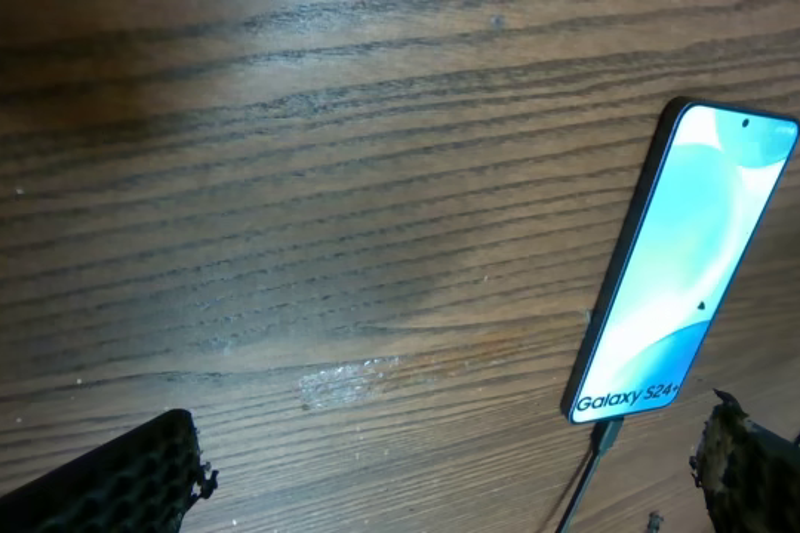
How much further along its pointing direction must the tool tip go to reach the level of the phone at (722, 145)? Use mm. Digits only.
122
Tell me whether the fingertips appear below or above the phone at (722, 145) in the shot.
below
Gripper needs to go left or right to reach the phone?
right
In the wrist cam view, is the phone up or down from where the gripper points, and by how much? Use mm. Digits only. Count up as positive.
32
